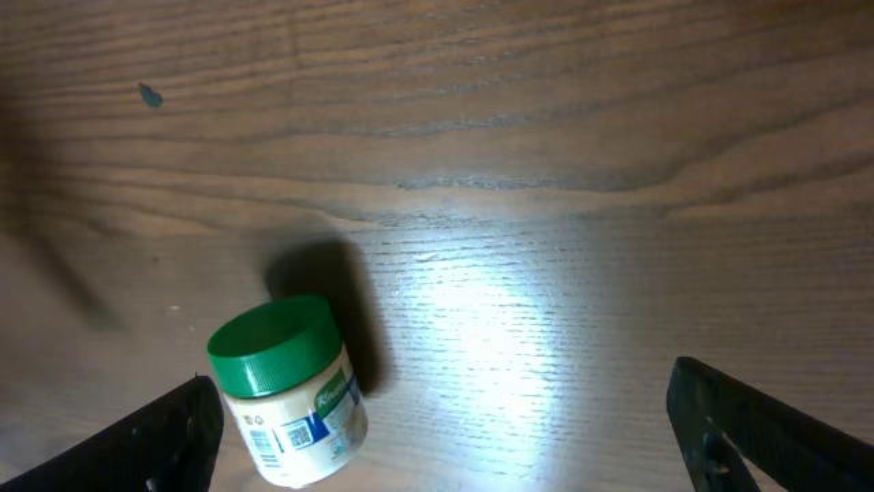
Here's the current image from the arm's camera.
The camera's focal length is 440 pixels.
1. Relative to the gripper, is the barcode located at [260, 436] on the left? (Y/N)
Y
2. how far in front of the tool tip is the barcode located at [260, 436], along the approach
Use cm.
about 8.6 centimetres
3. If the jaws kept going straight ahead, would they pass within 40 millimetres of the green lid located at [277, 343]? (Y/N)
N
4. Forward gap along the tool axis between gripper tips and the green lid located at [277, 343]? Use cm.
about 10.0 centimetres
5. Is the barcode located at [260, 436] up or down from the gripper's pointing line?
down
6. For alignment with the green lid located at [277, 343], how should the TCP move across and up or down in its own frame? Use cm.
7.4 centimetres to the left, then 6.0 centimetres down
